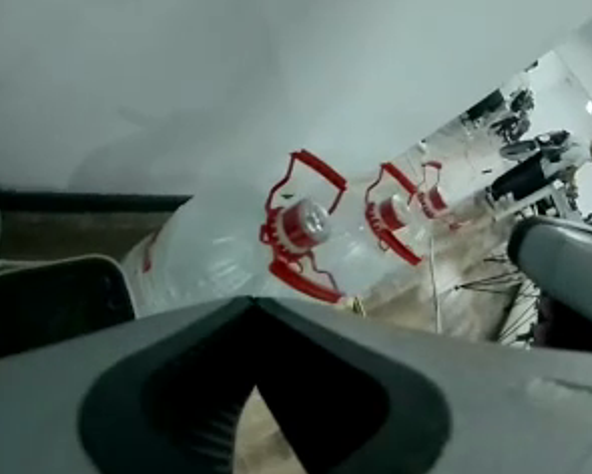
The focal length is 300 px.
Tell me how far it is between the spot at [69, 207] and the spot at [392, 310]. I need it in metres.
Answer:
1.256 m
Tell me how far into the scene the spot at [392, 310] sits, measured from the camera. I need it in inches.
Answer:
53.1 in
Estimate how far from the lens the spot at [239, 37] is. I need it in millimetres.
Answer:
296 mm
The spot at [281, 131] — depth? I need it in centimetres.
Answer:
55.2 cm
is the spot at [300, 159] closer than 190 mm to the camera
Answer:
no
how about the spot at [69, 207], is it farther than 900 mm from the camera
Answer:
no
